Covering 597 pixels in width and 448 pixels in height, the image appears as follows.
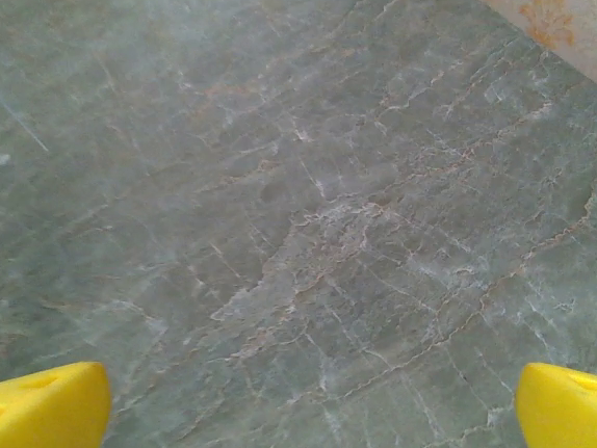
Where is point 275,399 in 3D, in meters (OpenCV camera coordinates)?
(-0.009, 0.070, 0.160)

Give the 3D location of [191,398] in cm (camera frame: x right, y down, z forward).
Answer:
(-4.3, 7.1, 16.5)

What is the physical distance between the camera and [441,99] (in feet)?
0.799

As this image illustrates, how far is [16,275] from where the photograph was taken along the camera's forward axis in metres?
0.214

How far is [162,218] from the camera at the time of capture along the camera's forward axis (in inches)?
8.71

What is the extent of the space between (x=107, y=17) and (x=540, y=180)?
0.367 meters

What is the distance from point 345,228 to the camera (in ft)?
0.658

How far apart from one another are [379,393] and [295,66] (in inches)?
8.60

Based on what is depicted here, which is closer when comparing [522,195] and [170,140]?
[522,195]

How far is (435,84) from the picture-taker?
0.252m

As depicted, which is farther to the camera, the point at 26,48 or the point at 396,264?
the point at 26,48

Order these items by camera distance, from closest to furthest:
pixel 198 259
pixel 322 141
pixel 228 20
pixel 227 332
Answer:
pixel 227 332 < pixel 198 259 < pixel 322 141 < pixel 228 20

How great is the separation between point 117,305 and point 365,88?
19.0cm

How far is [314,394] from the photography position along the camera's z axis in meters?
0.159

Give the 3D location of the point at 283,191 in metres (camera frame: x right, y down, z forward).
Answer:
(-0.008, -0.017, 0.220)

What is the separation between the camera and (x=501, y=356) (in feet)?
0.512

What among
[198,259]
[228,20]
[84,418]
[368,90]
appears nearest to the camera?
[84,418]

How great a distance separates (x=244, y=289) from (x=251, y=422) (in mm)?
58

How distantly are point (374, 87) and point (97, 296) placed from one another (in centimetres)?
19.9

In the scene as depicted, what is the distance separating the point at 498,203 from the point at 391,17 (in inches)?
7.14

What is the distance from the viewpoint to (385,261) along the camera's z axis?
0.187 meters

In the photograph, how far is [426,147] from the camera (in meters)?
0.223

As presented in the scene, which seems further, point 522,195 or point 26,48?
point 26,48
